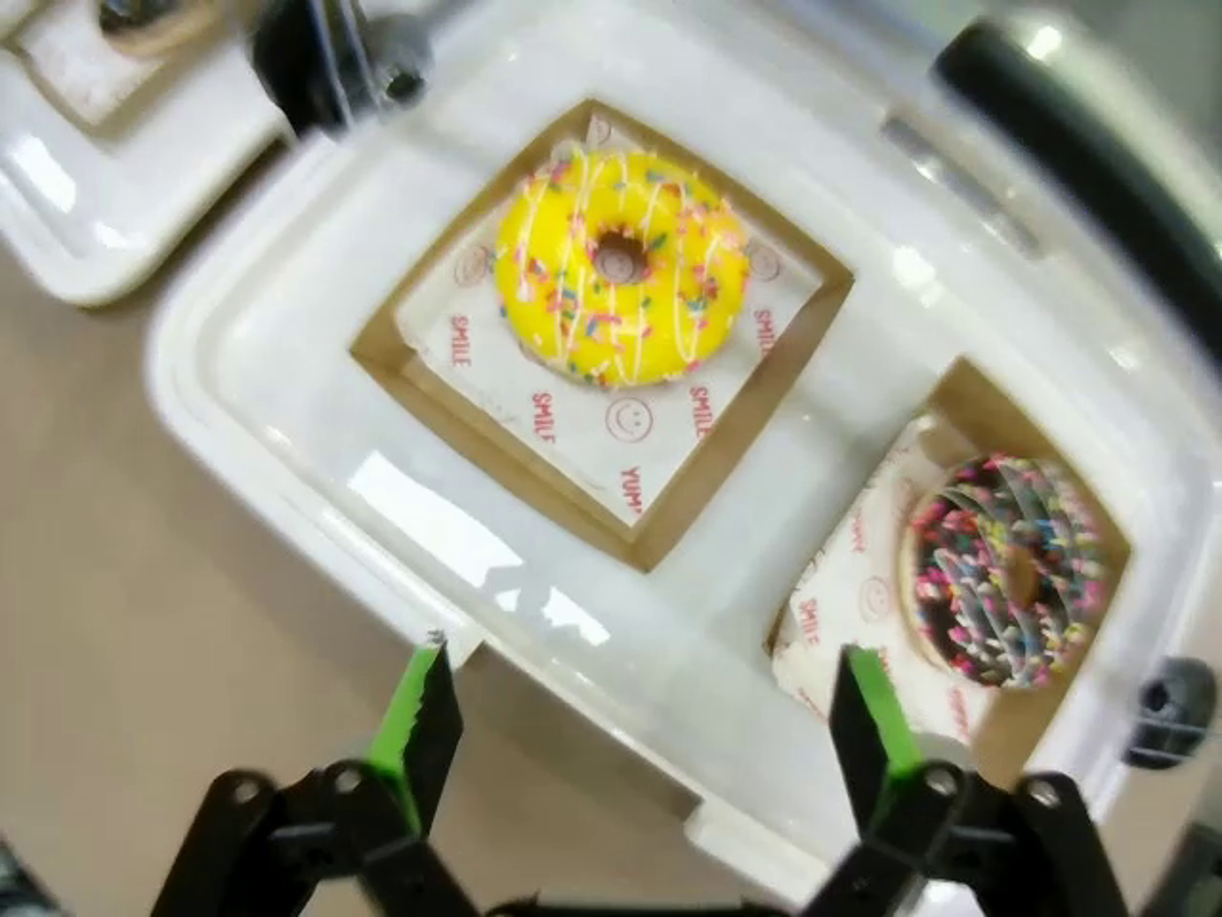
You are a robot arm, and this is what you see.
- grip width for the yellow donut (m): 0.089
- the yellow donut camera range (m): 0.233
